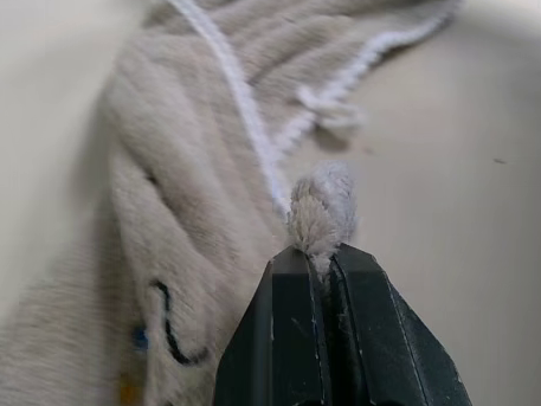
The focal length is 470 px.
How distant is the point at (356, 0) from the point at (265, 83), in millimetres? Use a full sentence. distance from the point at (265, 83) to the point at (356, 0) is roughly 109 mm
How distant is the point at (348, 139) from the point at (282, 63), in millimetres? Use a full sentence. distance from the point at (282, 63) to the point at (348, 139) is roughly 64 mm
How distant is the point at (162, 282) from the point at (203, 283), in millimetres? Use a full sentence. distance from the point at (203, 283) to the point at (162, 282) is roughly 9 mm
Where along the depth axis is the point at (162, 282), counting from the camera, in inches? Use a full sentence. Along the camera's viewing axis, the point at (162, 282) is 4.1 in out.
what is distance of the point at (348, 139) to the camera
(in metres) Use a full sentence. The estimated depth of the point at (348, 139) from the camera is 0.223 m.
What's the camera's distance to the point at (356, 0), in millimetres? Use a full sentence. The estimated depth of the point at (356, 0) from the camera is 302 mm.
